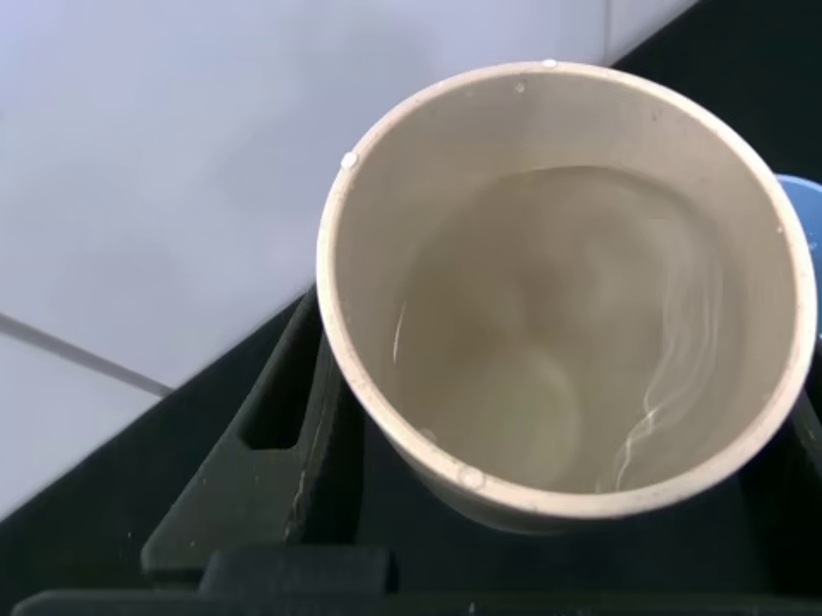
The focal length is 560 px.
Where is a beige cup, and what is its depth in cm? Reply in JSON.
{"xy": [516, 118], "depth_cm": 10.5}
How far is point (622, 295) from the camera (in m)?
0.13
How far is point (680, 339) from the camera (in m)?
0.11
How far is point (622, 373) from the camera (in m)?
0.13
